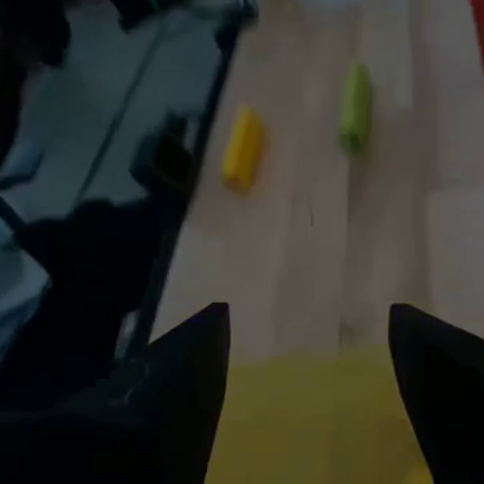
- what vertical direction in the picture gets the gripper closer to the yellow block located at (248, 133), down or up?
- Up.
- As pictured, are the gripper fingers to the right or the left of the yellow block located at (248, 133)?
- Right.
